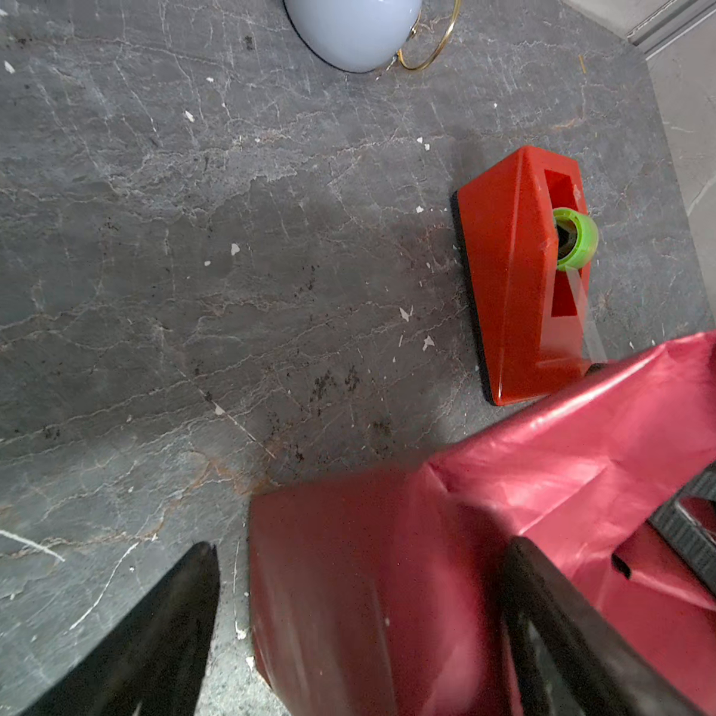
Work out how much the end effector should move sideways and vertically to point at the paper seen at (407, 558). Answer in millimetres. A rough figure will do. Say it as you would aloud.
Eleven millimetres to the right / twelve millimetres up.

